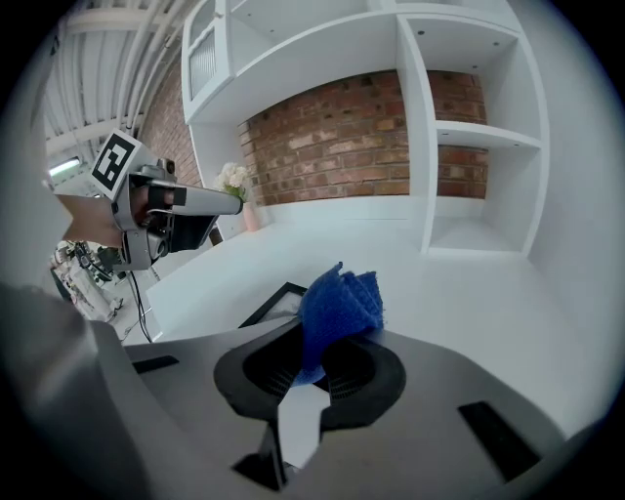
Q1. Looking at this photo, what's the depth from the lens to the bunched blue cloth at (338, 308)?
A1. Roughly 7.6cm.

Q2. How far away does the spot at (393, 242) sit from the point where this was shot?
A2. The camera is 34.2cm from the spot at (393, 242).

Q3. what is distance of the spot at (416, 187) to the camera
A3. I'd estimate 31.9cm.

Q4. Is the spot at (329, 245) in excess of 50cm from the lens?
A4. no

